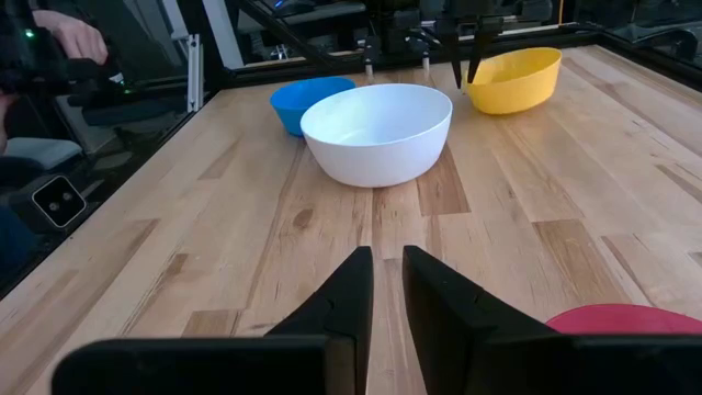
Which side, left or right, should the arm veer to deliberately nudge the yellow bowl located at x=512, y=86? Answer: right
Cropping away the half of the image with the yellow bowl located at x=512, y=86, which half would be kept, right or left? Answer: left
